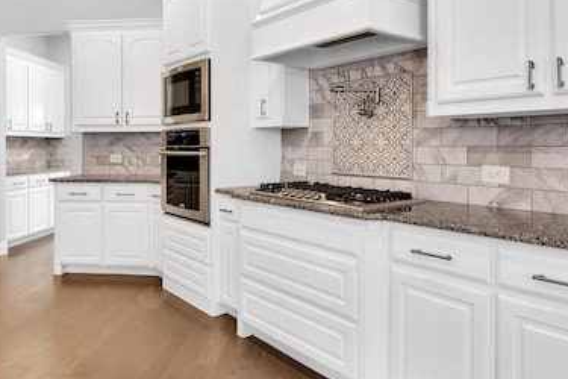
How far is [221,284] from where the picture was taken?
10.9ft

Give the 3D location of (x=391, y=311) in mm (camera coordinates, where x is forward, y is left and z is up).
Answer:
(2103, -456, -516)

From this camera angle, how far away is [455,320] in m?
1.87

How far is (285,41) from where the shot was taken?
105 inches

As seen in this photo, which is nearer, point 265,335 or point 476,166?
point 476,166

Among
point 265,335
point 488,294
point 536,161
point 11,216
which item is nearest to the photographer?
point 488,294

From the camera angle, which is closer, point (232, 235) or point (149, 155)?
point (232, 235)

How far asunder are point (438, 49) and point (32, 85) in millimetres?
5344

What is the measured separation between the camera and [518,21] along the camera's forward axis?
6.14 feet

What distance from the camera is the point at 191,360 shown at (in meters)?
2.72

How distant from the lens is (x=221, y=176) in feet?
10.9

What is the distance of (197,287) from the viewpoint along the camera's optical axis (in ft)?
11.4

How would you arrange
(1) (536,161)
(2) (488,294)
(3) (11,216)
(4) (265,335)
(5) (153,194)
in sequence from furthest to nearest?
(3) (11,216) > (5) (153,194) > (4) (265,335) > (1) (536,161) > (2) (488,294)

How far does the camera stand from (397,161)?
276cm

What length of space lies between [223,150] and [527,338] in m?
2.20

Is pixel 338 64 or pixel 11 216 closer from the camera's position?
pixel 338 64

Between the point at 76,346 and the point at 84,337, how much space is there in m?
0.13

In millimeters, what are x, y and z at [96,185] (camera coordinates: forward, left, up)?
(4201, 1721, 40)

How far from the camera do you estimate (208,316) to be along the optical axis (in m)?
3.40

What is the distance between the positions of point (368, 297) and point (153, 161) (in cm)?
333

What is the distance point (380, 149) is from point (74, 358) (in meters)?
2.15

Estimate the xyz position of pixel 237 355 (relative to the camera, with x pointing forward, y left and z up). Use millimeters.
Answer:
(2791, 278, -947)

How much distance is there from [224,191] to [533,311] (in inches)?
75.9
